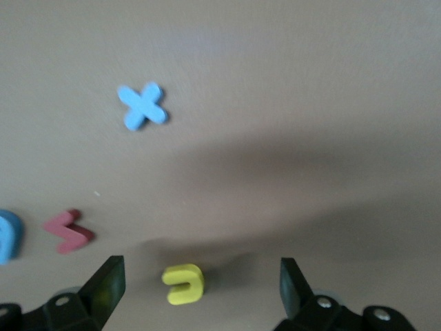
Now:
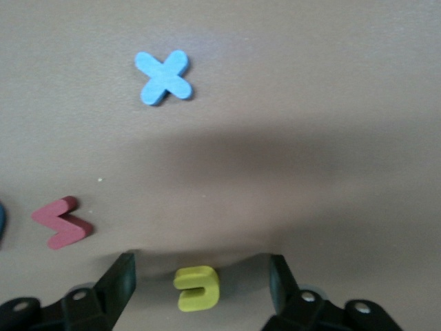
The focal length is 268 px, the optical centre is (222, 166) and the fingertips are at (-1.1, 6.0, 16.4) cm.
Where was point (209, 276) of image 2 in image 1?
[194, 273]
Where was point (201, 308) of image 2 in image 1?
[188, 301]
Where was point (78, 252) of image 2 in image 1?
[83, 255]
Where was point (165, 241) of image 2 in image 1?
[155, 243]
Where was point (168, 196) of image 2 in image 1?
[156, 205]
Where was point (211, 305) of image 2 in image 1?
[197, 299]
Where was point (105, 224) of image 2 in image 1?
[104, 231]
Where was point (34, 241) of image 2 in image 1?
[46, 248]
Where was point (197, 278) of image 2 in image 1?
[183, 274]
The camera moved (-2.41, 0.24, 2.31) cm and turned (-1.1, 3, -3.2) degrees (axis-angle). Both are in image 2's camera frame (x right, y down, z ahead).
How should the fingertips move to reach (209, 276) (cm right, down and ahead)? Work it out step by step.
Match in image 1: (194, 273)
Lens distortion: small
Corrected for the turn = (194, 273) rotated by (1.1, -3, 3.2) degrees = (174, 266)
Parallax in x = 174 - 209 = -35 px
Pixels from centre = 174 - 222 = -48 px
Depth = (focal length * move right - pixels from centre * move ahead) / parallax = (268 * (-2.41) - (-48) * 2.31) / (-35) = (-645.88 - (-110.88)) / (-35) = -535 / (-35) = 15.3 cm
Right of the camera = (x - centre x) * depth / focal length = (209 - 222) * 15.3 / 268 = -0.7 cm
Down from the camera = (y - centre y) * depth / focal length = (276 - 166) * 15.3 / 268 = 6.3 cm
From the fingertips = (right, down, depth) - fingertips = (-0.7, 6.3, 15.3) - (-1.1, 6.0, 16.4) = (0.4, 0.3, -1.1) cm
Would closing now pinch that exact spot? yes
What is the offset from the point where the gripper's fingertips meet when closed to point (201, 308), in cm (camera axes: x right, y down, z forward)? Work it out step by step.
Match in image 1: (188, 301)
Lens distortion: small
Corrected for the turn = (188, 301) rotated by (1.1, -3, 3.2) degrees = (167, 293)
Parallax in x = 167 - 201 = -34 px
Pixels from centre = 167 - 222 = -55 px
Depth = (focal length * move right - pixels from centre * move ahead) / parallax = (268 * (-2.41) - (-55) * 2.31) / (-34) = (-645.88 - (-127.05)) / (-34) = -518.83 / (-34) = 15.3 cm
Right of the camera = (x - centre x) * depth / focal length = (201 - 222) * 15.3 / 268 = -1.2 cm
Down from the camera = (y - centre y) * depth / focal length = (308 - 166) * 15.3 / 268 = 8.1 cm
From the fingertips = (right, down, depth) - fingertips = (-1.2, 8.1, 15.3) - (-1.1, 6.0, 16.4) = (-0.1, 2.1, -1.1) cm
Would closing now pinch that exact spot? no
